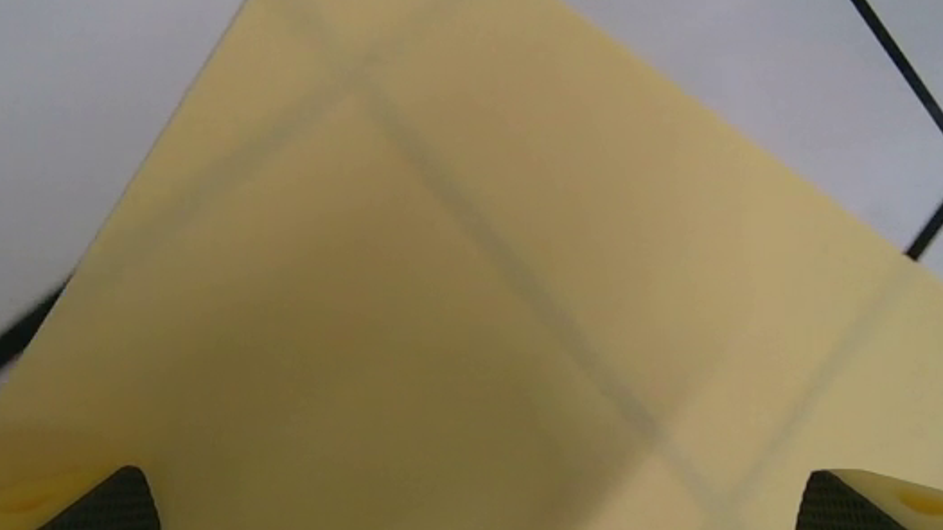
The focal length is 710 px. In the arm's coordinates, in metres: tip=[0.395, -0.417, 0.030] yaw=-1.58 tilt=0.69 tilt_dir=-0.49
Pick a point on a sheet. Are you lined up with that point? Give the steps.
Sheet: pixel (487, 313)
Going straight down, the gripper lands at: (435, 478)
Error right in the image ~ 0.009 m
Error up in the image ~ 0.025 m
Image right, in the arm's axes = (cos(yaw), sin(yaw)) = (cos(-1.58), sin(-1.58)) = (-0.009, -1.000)
Image up, in the arm's axes = (-sin(yaw), cos(yaw)) = (1.000, -0.009)
Move = error right * image right + error up * image up = 0.009 * (-0.009, -1.000) + 0.025 * (1.000, -0.009) = (0.025, -0.009) m
New position = tip + move = (0.395, -0.417) + (0.025, -0.009) = (0.420, -0.426) m
Length of the move = sqrt(0.025**2 + (-0.009)**2) = 0.027 m
Lined up (within 0.02 m)? 0.027 >= 0.02, so no
